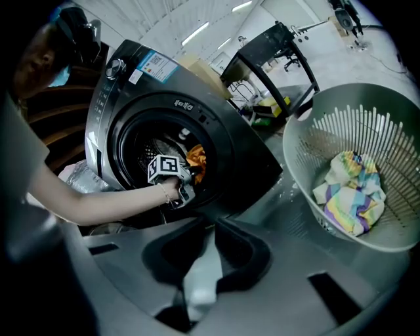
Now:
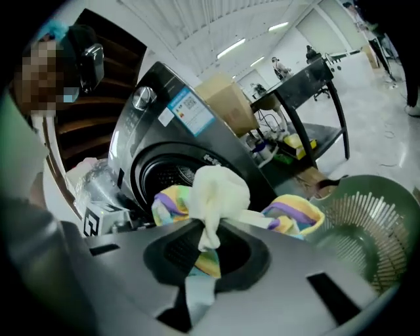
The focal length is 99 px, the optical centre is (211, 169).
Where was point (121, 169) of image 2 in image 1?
[98, 150]
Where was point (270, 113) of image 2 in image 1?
[242, 83]
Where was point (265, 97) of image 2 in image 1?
[231, 65]
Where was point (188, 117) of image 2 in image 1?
[155, 70]
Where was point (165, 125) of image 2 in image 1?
[135, 82]
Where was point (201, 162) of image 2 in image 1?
[173, 110]
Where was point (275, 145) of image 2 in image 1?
[252, 112]
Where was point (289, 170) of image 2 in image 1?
[269, 131]
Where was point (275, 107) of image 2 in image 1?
[245, 76]
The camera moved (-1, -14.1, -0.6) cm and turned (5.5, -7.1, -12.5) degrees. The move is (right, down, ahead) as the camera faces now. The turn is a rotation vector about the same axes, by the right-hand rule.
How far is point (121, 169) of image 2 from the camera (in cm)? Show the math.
Match in image 1: (98, 150)
Lens distortion: too large to triangulate
Depth ≈ 32.9 cm
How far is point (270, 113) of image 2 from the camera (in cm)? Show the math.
Match in image 1: (242, 83)
Lens distortion: too large to triangulate
Depth ≈ 83.9 cm
